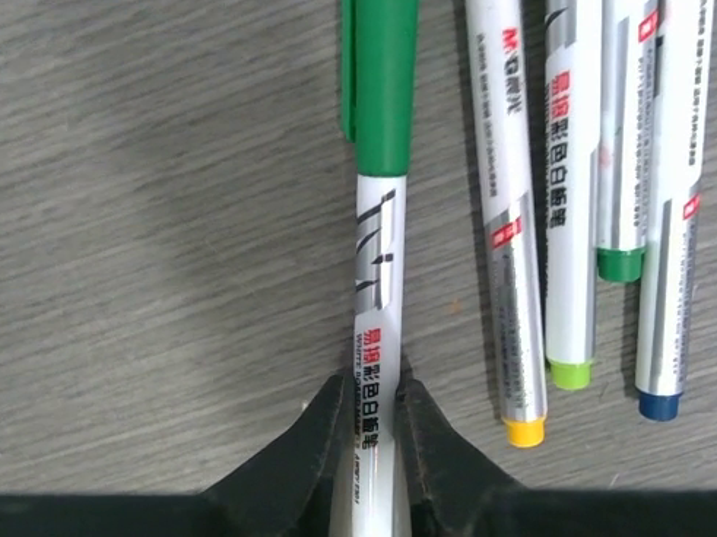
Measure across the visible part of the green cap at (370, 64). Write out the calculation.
Physical size ~ 1.4 cm
Endpoints: (342, 63), (414, 67)
Size in pixels = sqrt((414 - 342)**2 + (67 - 63)**2) = 72 px
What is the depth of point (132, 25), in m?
0.122
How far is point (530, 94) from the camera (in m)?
0.127
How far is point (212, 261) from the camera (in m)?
0.139
